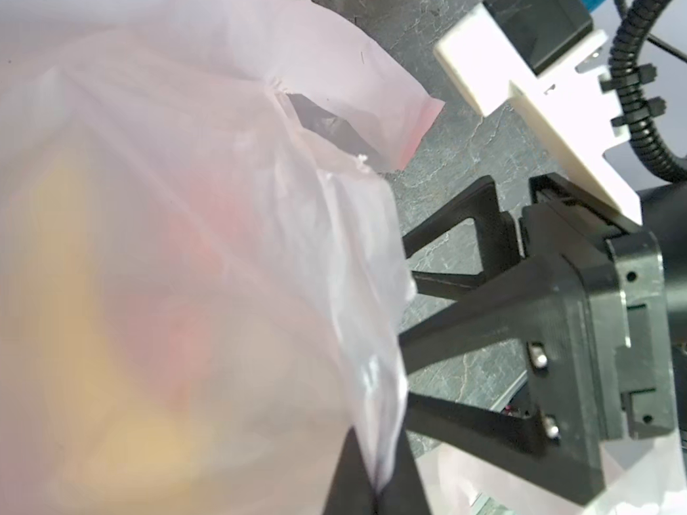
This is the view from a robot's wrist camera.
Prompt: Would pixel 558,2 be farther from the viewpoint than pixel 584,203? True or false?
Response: false

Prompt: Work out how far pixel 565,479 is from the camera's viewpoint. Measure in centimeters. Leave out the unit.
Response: 13.6

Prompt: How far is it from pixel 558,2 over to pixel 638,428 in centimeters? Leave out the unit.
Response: 11.9

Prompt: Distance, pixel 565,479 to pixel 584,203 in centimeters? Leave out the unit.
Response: 8.0

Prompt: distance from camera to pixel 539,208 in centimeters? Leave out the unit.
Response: 15.7

